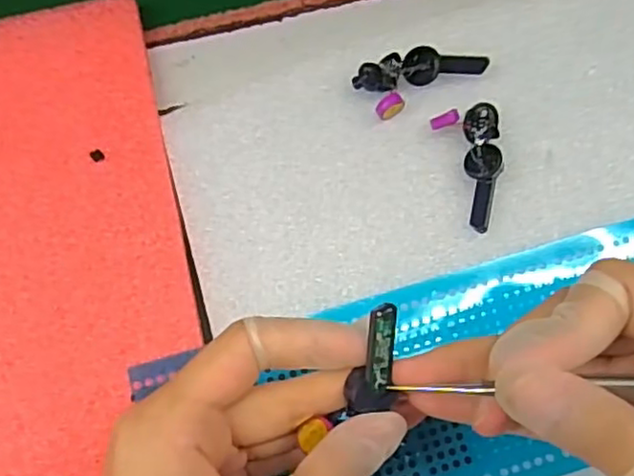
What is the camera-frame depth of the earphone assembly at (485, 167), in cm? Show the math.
Opposite edges: (478, 102), (484, 233)
Real span across the view: about 5.3 cm
Apparent span = sqrt((484 - 478)^2 + (233 - 102)^2) = 131 px
Focal length: about 670 px
Depth = focal length * real span / apparent span = 670 * 5.3 / 131 = 27.1 cm
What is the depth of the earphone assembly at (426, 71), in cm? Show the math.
Opposite edges: (351, 85), (487, 57)
Real span across the view: about 5.8 cm
Apparent span = sqrt((487 - 351)^2 + (85 - 57)^2) = 139 px
Depth = focal length * real span / apparent span = 670 * 5.8 / 139 = 28.0 cm
